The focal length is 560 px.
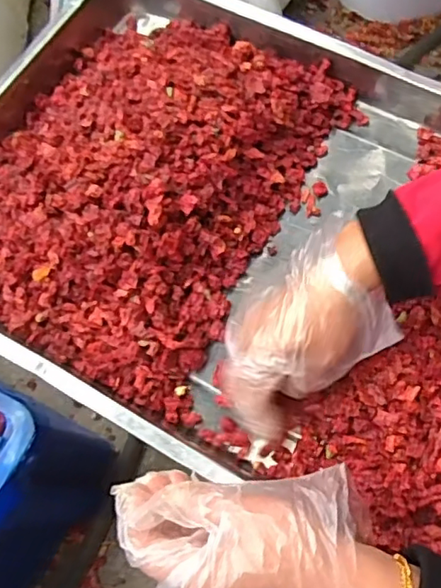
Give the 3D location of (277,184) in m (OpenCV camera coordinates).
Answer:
(0.057, -0.100, 0.508)

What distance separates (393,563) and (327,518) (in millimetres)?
46

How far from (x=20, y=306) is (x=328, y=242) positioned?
0.279 m

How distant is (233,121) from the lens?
48.6cm

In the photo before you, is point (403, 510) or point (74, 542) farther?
point (74, 542)

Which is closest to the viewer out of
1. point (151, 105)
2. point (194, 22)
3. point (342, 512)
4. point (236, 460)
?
point (342, 512)

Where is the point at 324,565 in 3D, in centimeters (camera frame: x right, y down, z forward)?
(5.7, 14.3, 28.6)

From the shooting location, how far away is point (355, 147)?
526mm

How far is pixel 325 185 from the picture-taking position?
0.512 metres

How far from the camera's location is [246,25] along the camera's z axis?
563mm

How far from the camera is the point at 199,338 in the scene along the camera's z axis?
1.565ft

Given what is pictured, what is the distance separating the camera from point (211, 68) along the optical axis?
1.719 ft

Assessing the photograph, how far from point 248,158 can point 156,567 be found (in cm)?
33.3

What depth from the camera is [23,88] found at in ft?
2.001

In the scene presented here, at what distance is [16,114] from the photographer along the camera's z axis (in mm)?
606

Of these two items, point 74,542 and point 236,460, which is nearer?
point 236,460

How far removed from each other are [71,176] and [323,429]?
30.0cm

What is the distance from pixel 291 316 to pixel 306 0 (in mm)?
918

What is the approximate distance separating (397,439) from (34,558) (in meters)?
0.556

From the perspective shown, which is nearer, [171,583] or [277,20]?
[171,583]

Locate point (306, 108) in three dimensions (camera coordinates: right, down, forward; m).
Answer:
(0.085, -0.176, 0.524)

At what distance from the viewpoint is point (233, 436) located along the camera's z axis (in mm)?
446

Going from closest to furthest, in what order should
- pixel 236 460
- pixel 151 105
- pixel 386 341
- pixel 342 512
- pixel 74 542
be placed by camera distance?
1. pixel 342 512
2. pixel 386 341
3. pixel 236 460
4. pixel 151 105
5. pixel 74 542
